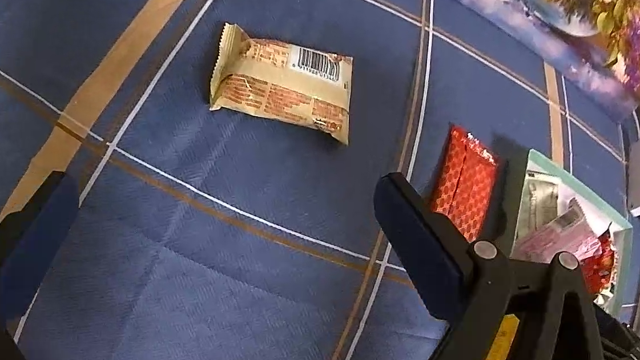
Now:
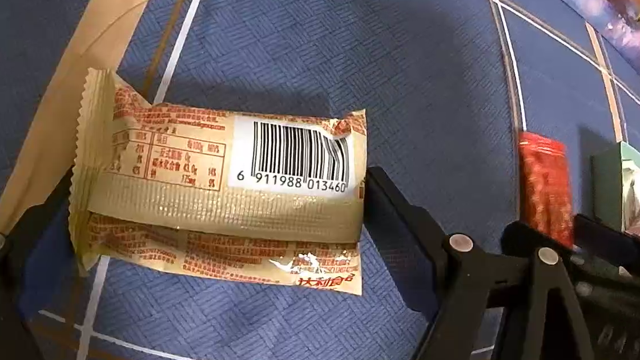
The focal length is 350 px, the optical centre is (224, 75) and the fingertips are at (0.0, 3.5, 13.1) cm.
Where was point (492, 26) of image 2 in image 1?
[415, 45]
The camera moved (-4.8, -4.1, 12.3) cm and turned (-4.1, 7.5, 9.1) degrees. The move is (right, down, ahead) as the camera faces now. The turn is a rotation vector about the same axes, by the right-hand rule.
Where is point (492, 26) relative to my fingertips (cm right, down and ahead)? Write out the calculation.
Same point in image 1: (415, 45)
Lens distortion: too large to triangulate
Depth ~ 18.1 cm
Right of the camera ~ 17.9 cm
Down from the camera ~ -3.2 cm
From the fingertips = (right, down, depth) - fingertips = (17.9, -3.2, 18.1) - (0.0, 3.5, 13.1) = (17.9, -6.7, 5.0) cm
Between the fingers? no
